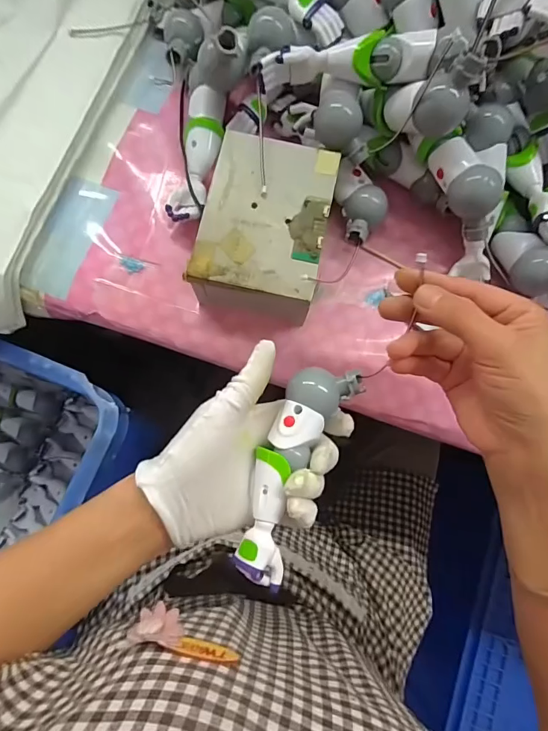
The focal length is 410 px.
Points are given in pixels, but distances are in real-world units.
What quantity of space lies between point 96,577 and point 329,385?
18.8 centimetres

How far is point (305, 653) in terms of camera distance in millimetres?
258

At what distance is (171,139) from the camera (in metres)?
0.372

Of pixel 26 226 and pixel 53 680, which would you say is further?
pixel 26 226

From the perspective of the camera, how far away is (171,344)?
34.6 cm

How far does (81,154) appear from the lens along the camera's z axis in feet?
1.181

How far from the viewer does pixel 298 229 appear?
0.299 m

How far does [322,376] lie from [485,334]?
0.102 m

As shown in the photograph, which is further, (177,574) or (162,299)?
(177,574)

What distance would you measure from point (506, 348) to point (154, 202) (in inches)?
11.85

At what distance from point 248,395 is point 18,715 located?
192 millimetres

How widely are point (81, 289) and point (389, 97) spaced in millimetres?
289

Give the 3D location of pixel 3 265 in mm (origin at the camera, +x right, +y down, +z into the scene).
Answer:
(-217, -80, 325)

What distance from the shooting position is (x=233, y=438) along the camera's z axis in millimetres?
251

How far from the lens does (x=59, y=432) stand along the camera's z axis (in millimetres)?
603

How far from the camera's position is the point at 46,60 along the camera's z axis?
0.362 m

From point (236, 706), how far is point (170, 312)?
259mm

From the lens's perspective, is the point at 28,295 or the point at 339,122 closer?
the point at 339,122

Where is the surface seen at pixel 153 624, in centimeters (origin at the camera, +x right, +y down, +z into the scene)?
(-6.6, 14.2, 22.2)

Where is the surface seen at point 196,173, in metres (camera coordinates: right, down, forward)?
(-0.066, -0.163, 0.345)

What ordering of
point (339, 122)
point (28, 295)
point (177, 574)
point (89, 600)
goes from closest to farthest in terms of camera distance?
point (89, 600)
point (339, 122)
point (28, 295)
point (177, 574)

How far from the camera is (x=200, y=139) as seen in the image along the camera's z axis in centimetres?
34.6

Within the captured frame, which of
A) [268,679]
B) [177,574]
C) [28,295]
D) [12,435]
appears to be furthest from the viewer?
[12,435]
